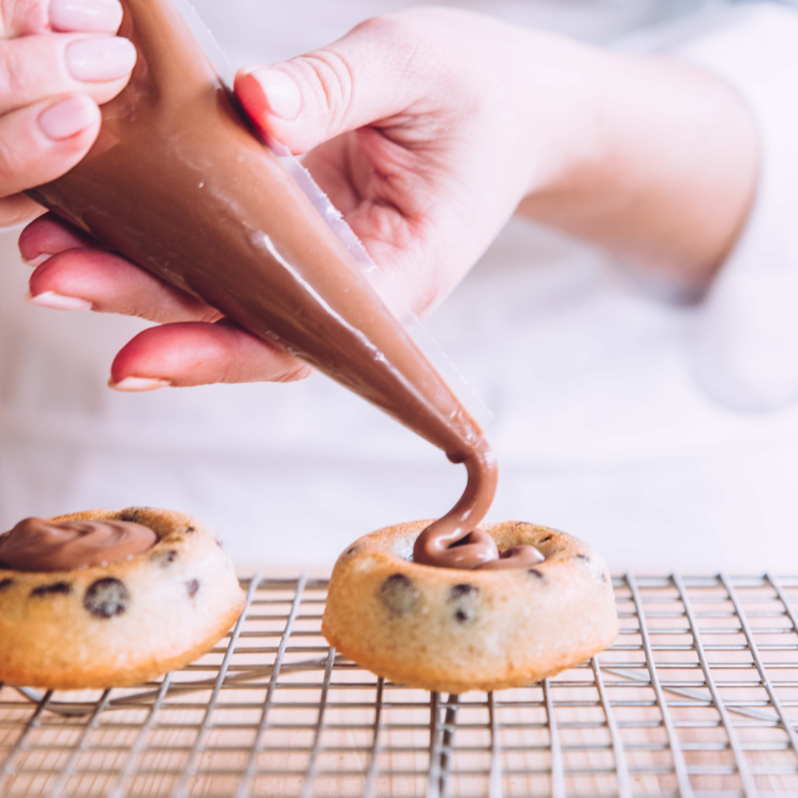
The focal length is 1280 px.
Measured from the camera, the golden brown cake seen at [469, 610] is 31 cm away.
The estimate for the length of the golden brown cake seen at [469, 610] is 7 cm.
